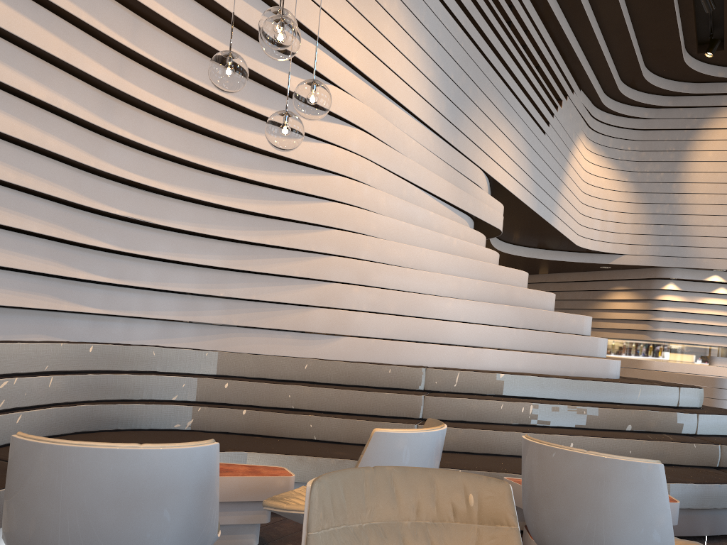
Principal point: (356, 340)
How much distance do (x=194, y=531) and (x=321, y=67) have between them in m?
3.10

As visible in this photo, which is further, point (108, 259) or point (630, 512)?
point (108, 259)

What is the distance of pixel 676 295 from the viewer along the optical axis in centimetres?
1101

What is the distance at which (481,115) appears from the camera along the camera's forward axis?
6227 mm

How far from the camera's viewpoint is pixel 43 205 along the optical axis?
9.86 feet

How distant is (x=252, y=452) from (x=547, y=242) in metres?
8.05

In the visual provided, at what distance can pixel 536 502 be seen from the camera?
7.84 feet

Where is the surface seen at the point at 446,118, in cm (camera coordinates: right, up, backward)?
(80, 196, -555)

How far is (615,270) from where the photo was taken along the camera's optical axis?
1167cm

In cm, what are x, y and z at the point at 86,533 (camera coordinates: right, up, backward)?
(-70, -50, -164)

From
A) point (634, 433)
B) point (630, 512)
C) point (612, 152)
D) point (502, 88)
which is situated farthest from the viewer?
point (612, 152)

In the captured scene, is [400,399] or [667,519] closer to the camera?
[667,519]

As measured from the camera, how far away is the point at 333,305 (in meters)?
4.29

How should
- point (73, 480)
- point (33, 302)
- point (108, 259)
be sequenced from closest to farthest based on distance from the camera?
point (73, 480)
point (33, 302)
point (108, 259)

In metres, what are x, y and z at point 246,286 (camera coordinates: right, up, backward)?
(-0.72, 0.35, -4.11)

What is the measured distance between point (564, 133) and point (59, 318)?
25.8 ft

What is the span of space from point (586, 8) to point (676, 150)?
3912 millimetres

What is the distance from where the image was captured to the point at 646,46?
9371 mm

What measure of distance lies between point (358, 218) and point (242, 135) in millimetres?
1028

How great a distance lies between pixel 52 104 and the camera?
275cm

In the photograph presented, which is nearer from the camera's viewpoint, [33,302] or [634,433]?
[33,302]

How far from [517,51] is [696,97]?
509 cm

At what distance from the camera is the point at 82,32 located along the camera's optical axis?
2776 mm
